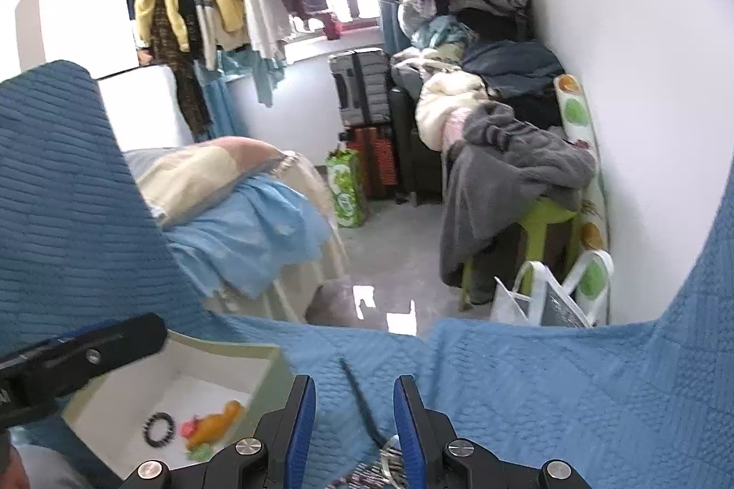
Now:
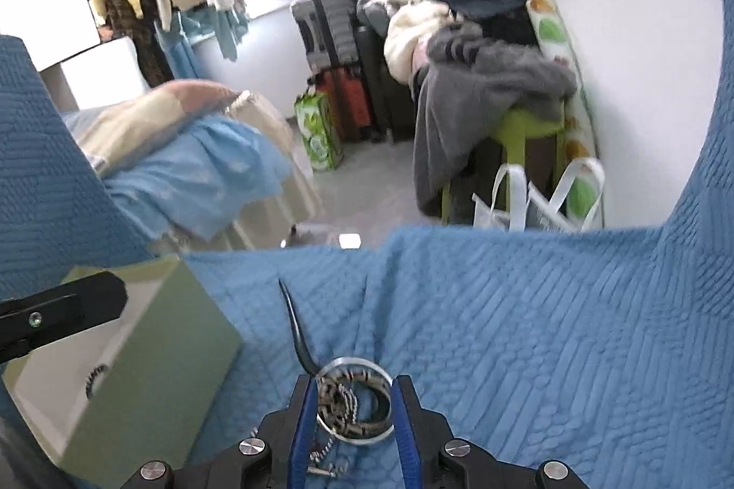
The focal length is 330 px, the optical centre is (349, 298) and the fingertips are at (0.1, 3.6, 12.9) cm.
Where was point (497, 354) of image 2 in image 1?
[517, 431]
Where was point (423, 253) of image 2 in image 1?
[463, 345]
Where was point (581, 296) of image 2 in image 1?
[584, 384]
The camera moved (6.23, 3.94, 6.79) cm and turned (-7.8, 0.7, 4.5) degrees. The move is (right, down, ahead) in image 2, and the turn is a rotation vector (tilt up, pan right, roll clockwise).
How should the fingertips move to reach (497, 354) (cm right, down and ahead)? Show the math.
Same point in image 1: (517, 431)
Lens distortion: too large to triangulate
Depth ≈ 23.4 cm
Right of the camera ≈ 11.4 cm
Down from the camera ≈ 4.3 cm
Offset = (right, down, depth) − fingertips = (11.4, 4.3, 23.4) − (0.1, 3.6, 12.9) = (11.3, 0.7, 10.5) cm
Is that point where the fingertips would close? no
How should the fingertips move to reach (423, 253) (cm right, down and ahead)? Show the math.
Same point in image 1: (463, 345)
Lens distortion: too large to triangulate
Depth ≈ 32.0 cm
Right of the camera ≈ 7.3 cm
Down from the camera ≈ -4.5 cm
Offset = (right, down, depth) − fingertips = (7.3, -4.5, 32.0) − (0.1, 3.6, 12.9) = (7.2, -8.1, 19.1) cm
Is that point where the fingertips would close? no
